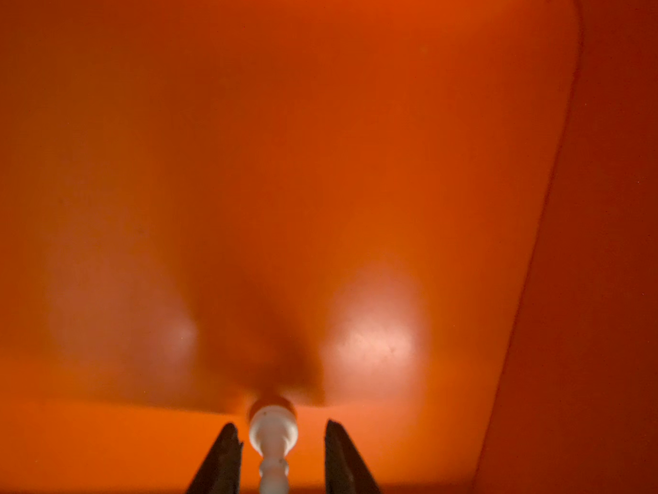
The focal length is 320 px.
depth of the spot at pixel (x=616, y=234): 3.1 inches.
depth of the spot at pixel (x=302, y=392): 4.0 inches.
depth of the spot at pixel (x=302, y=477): 4.4 inches.
